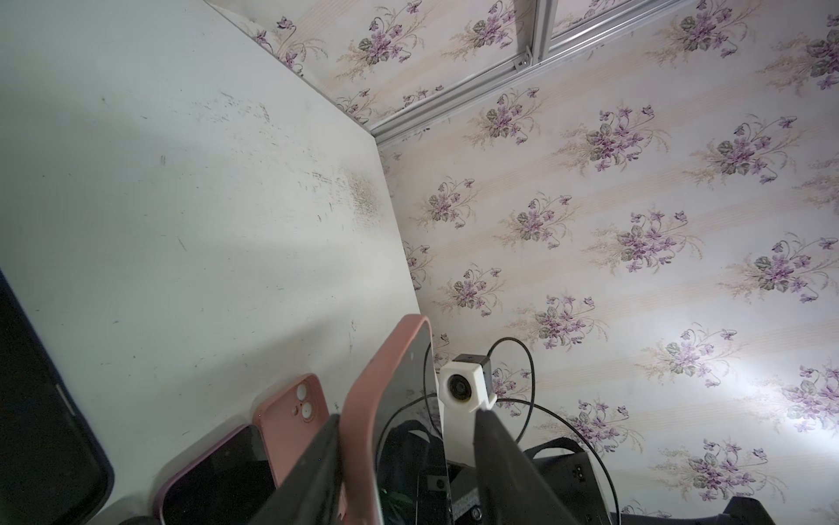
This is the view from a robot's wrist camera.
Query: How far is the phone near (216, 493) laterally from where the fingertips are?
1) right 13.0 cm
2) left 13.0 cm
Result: 2
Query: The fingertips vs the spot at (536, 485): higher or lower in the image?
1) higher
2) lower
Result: 1
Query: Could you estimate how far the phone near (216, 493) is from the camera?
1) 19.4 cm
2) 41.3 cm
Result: 1
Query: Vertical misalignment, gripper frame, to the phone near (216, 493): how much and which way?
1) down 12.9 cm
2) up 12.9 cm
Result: 1
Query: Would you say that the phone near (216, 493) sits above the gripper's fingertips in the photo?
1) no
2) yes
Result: 1
